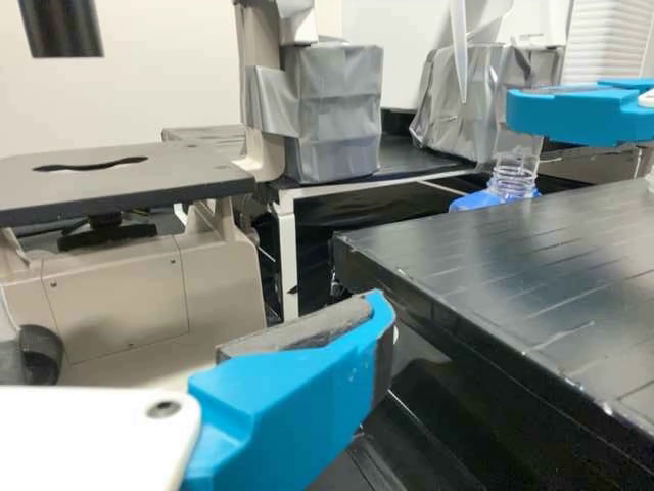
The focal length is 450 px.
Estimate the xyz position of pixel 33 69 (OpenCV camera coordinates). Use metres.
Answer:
(-0.492, -0.297, 0.755)

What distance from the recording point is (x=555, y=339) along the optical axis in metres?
0.169

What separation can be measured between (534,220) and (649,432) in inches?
7.59

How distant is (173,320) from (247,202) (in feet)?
0.502

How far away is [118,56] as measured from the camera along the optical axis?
798 mm

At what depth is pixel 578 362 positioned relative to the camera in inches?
6.13

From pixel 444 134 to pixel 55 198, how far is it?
14.85 inches

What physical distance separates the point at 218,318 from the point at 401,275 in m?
0.200

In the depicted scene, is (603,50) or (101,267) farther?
(603,50)

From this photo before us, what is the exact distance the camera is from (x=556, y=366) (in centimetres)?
15.4

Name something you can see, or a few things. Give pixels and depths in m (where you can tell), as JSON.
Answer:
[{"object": "dark screw", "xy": [164, 408]}, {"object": "bottle", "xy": [510, 179], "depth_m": 0.359}]

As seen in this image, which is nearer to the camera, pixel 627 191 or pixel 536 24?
pixel 627 191

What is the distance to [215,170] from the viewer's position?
331 mm

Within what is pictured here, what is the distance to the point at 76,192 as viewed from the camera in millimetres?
281

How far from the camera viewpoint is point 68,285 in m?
0.315

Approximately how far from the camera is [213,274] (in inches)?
14.08

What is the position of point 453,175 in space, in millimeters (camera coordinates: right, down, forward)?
(130, -73, 461)

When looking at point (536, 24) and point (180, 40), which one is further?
point (180, 40)
